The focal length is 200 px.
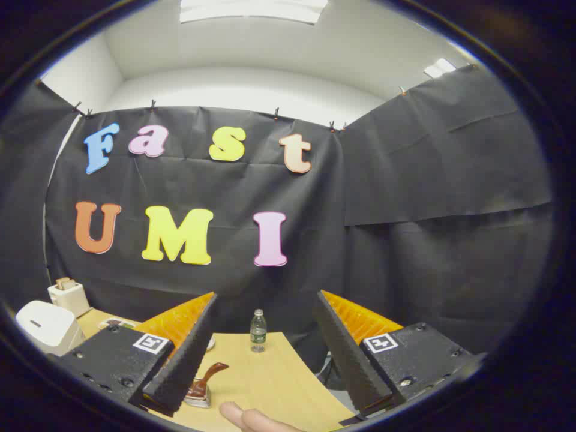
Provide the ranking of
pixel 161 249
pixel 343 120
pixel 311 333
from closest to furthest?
pixel 161 249, pixel 311 333, pixel 343 120

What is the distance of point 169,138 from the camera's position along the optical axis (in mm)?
808

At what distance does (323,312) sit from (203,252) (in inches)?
32.45

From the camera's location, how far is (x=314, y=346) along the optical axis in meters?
0.943

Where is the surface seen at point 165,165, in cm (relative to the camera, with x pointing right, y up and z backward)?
(-59.9, 29.2, -79.2)

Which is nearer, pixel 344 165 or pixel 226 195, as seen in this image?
pixel 226 195

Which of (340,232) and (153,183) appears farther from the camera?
(340,232)

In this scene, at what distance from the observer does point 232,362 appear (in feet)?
1.549

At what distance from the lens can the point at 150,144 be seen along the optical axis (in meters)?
0.763

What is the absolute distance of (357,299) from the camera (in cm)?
88.3

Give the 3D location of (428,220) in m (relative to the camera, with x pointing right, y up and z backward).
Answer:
(0.536, -0.015, -0.588)

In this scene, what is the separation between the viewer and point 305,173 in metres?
1.037

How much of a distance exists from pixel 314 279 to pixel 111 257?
1.072 metres

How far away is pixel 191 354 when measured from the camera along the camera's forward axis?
6.3 cm

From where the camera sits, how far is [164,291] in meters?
0.709

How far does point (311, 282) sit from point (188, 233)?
2.258 feet

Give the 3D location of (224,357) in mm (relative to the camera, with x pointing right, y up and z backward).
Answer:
(-213, -592, -495)

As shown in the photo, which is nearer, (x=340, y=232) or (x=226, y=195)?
(x=226, y=195)

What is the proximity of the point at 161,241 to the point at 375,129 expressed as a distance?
1.239 m

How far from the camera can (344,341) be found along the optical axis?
0.077m

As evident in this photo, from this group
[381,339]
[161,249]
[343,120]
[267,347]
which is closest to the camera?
[381,339]

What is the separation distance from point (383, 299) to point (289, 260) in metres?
0.524

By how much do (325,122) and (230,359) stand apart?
1586 mm
